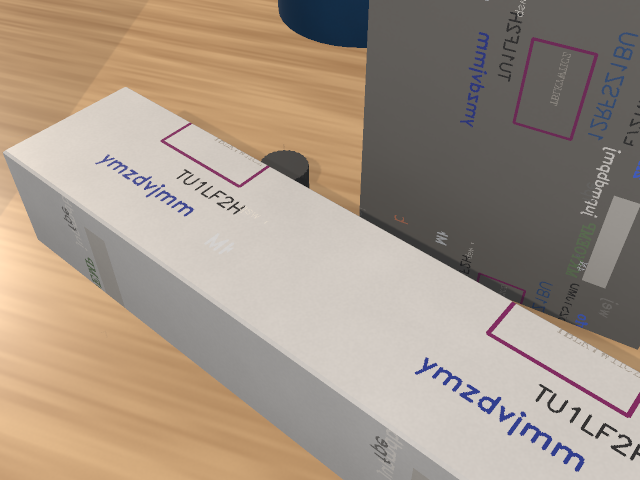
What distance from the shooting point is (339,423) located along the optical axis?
0.525ft

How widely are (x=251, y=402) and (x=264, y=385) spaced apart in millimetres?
15

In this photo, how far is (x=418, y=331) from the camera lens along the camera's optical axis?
163mm

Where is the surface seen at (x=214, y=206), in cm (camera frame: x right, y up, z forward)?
(-2.9, 0.9, 19.4)

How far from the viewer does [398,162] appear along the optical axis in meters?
0.206

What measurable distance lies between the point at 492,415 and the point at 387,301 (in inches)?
1.45

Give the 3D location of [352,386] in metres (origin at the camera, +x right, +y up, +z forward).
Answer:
(0.007, -0.032, 0.152)

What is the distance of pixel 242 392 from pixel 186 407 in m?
0.017

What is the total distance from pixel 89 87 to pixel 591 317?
225mm

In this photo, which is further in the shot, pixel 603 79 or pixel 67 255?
pixel 67 255

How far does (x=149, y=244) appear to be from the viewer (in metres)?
0.183

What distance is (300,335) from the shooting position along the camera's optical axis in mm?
162

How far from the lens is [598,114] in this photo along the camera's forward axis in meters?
0.165

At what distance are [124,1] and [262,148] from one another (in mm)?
148

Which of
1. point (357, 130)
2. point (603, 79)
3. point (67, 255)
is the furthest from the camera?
point (357, 130)

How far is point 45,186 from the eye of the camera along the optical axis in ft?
0.669

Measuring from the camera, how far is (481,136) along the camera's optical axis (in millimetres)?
186

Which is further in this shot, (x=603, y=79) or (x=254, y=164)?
(x=254, y=164)

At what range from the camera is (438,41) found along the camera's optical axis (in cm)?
17.5

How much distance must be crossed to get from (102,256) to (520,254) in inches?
4.80

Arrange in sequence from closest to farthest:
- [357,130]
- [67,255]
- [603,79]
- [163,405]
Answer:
[603,79] < [163,405] < [67,255] < [357,130]

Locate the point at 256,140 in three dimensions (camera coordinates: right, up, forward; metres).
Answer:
(-0.025, 0.040, 0.279)
